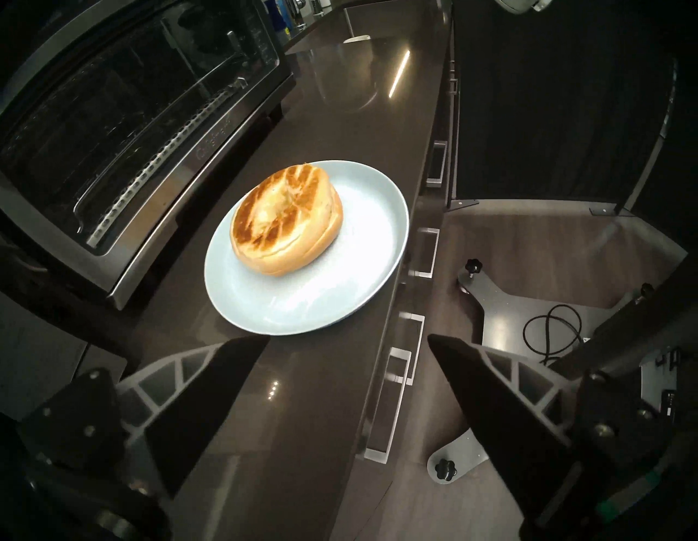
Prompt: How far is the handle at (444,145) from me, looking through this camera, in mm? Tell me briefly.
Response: The distance between the lens and the handle at (444,145) is 438 mm.

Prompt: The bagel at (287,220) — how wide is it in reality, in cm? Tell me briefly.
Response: The true width of the bagel at (287,220) is 9.6 cm.

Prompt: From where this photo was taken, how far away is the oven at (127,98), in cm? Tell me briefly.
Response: The oven at (127,98) has a depth from the camera of 19.0 cm.

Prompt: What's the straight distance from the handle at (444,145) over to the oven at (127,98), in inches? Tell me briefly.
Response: The distance of the handle at (444,145) from the oven at (127,98) is about 17.5 in.

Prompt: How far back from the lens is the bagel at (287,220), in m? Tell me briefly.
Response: Along the camera's viewing axis, the bagel at (287,220) is 0.201 m out.

